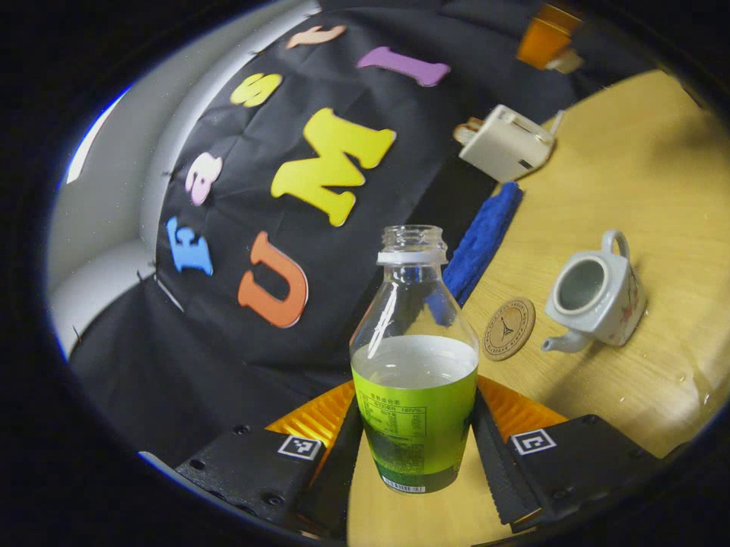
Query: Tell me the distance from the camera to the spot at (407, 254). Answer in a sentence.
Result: The camera is separated from the spot at (407, 254) by 9.7 cm.
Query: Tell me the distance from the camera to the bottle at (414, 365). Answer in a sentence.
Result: The camera is separated from the bottle at (414, 365) by 8.7 cm.
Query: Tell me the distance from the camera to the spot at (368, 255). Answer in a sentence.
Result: The camera is separated from the spot at (368, 255) by 61.2 cm.
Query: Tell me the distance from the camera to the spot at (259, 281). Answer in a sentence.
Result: The camera is separated from the spot at (259, 281) by 73.0 cm.
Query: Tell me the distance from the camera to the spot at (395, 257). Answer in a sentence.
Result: The camera is separated from the spot at (395, 257) by 9.9 cm.
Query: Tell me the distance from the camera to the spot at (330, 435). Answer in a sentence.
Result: The camera is separated from the spot at (330, 435) by 7.6 cm.
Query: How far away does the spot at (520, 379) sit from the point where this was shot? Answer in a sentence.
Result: The scene depth at the spot at (520, 379) is 15.4 cm.
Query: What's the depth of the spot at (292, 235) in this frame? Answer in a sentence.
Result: The scene depth at the spot at (292, 235) is 66.5 cm.
